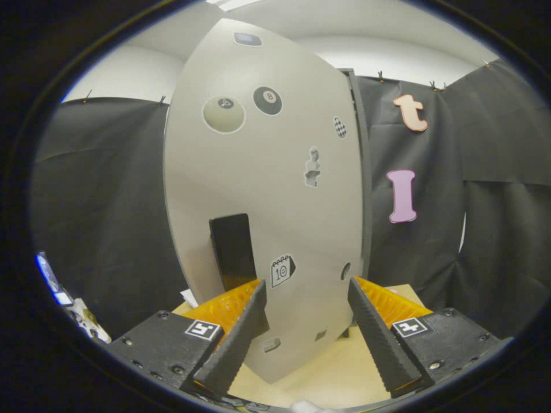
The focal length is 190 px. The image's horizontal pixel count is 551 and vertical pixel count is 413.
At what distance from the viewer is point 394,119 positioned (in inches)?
29.27

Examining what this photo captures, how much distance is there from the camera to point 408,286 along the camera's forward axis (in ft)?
2.267

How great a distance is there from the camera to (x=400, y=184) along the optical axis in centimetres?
78.8

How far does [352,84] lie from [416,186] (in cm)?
74.2

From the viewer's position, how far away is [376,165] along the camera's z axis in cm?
82.5

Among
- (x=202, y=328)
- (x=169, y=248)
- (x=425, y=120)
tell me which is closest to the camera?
(x=202, y=328)

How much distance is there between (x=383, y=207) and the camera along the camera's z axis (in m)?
0.839

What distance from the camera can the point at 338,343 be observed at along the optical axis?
444mm

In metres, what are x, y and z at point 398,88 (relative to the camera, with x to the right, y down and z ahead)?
(0.690, -0.830, 0.683)

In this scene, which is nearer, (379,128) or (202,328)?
(202,328)

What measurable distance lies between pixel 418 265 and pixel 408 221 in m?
0.336

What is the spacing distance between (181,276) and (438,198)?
1628 mm

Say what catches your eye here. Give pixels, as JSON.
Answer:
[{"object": "pale wooden bench", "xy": [324, 373]}, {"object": "dark rectangular handle", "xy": [232, 251]}, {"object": "flat grey shoe cabinet door", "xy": [267, 189]}]

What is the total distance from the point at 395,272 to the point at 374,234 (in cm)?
32.0

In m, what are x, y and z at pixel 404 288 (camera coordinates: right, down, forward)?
(0.654, 0.496, 0.691)

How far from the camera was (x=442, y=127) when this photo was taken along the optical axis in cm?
62.2

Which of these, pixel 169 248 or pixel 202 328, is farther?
pixel 169 248

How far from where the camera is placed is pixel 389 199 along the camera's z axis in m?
0.822
